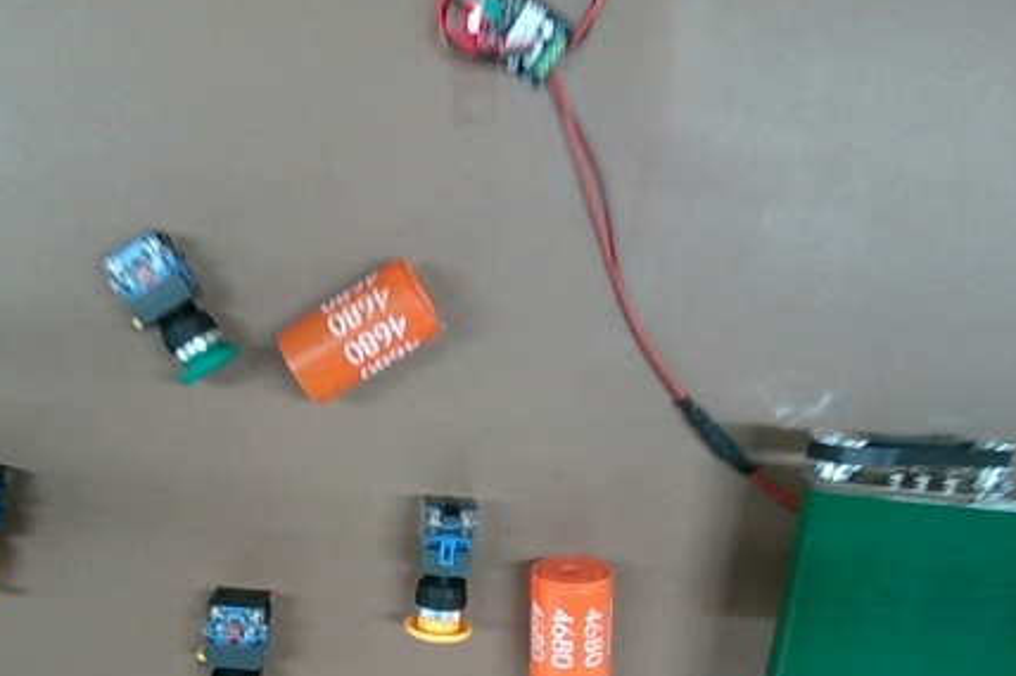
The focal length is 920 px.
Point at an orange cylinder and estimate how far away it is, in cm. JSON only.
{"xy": [378, 321], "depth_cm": 46.8}
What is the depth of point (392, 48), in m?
0.477
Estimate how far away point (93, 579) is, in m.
0.545
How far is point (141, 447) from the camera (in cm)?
52.7
